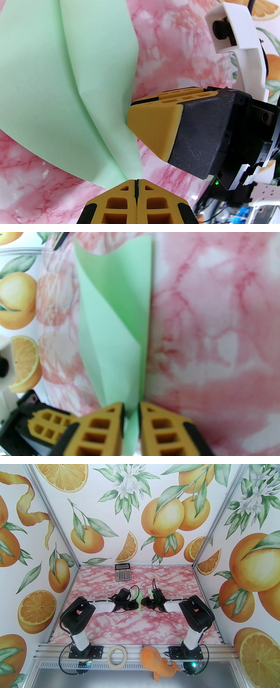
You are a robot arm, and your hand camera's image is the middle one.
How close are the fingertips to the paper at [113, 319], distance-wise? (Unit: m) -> around 0.068 metres
